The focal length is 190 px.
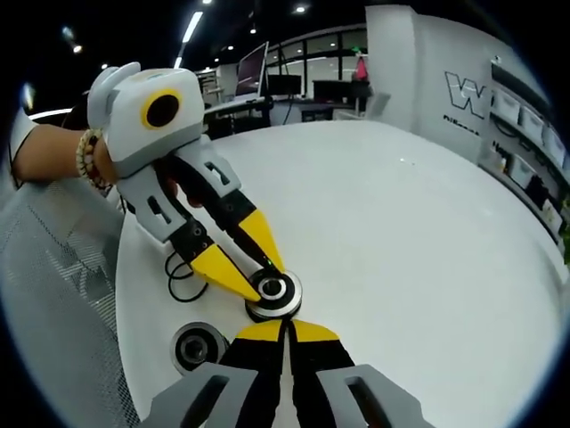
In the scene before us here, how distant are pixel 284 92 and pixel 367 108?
1094 mm

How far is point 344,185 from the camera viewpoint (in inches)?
10.59

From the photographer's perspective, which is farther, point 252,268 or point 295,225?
point 295,225

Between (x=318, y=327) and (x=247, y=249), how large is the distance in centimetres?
7.9

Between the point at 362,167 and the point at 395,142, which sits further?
the point at 395,142

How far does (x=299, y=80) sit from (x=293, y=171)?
2.530 metres

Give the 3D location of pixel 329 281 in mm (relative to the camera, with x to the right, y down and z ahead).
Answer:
(35, 47, 151)

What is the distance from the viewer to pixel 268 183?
0.280m

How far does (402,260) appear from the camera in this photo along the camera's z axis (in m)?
0.161

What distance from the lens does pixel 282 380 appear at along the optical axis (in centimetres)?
9.2

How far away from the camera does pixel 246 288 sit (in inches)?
4.51

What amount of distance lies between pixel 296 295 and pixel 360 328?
0.056 m

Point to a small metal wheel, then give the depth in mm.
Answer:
(274, 289), 126 mm

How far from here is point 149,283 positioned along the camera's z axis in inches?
5.76

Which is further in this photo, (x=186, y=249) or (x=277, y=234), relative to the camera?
(x=277, y=234)

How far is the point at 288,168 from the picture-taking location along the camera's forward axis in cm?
31.9

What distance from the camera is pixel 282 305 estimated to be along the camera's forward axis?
0.119 m

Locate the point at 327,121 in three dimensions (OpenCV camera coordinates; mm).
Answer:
(165, -433, 690)
